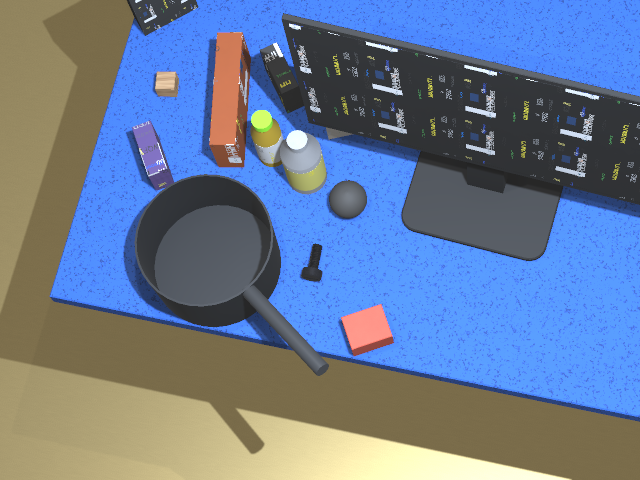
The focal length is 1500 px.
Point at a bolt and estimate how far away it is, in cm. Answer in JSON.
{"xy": [313, 265], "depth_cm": 220.3}
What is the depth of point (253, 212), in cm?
224.7
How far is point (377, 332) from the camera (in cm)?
214.2
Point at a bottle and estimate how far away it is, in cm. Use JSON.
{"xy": [266, 138], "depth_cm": 219.3}
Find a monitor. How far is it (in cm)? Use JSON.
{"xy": [472, 130], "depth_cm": 201.3}
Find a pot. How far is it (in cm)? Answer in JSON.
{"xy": [215, 257], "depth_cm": 224.3}
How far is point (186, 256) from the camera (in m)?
2.248
